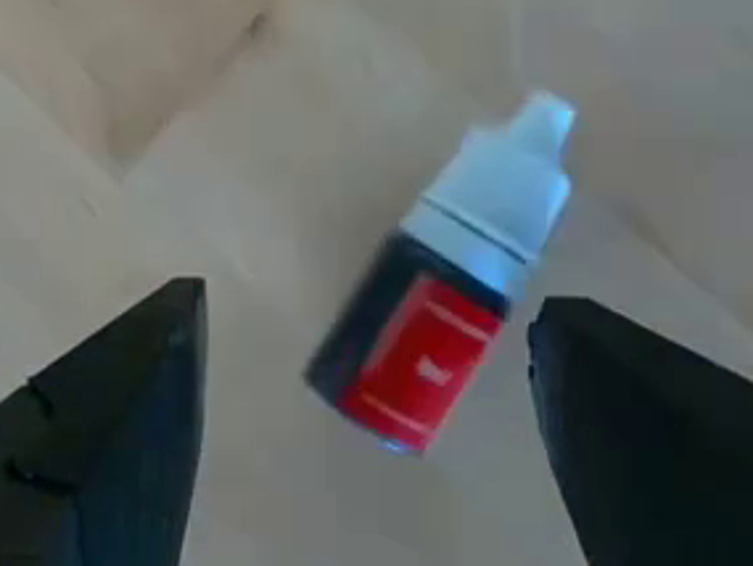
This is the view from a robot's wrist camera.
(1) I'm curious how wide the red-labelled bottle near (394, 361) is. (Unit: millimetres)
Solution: roughly 17 mm
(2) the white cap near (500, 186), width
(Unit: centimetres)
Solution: About 1.5 cm across.
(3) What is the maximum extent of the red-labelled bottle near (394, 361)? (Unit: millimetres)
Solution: It comes to about 53 mm.
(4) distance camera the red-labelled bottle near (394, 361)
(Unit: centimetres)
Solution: I'd estimate 10.4 cm.
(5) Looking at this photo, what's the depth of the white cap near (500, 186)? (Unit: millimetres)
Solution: The depth is 107 mm.
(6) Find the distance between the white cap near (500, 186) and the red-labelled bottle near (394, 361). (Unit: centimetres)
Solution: 2.5 cm or so.
